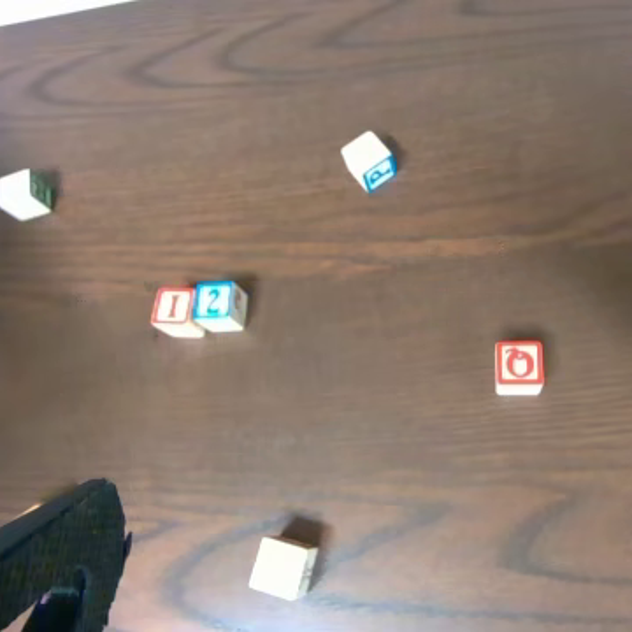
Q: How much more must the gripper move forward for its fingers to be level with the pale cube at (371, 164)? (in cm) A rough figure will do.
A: 39 centimeters
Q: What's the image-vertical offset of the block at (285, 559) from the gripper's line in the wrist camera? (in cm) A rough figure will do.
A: down: 22 centimeters
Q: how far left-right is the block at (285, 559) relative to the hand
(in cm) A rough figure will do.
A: left: 7 centimeters
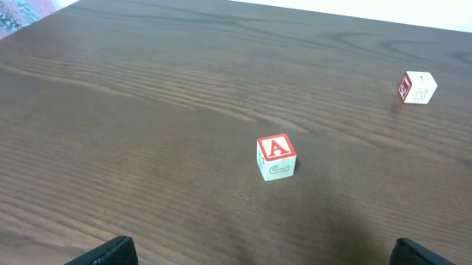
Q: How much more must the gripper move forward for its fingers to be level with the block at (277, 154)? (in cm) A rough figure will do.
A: 16 centimeters
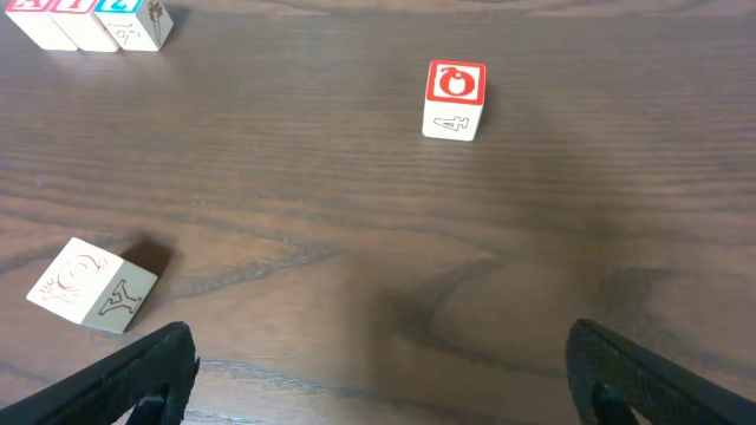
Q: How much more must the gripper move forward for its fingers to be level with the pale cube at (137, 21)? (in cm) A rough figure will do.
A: 21 centimeters
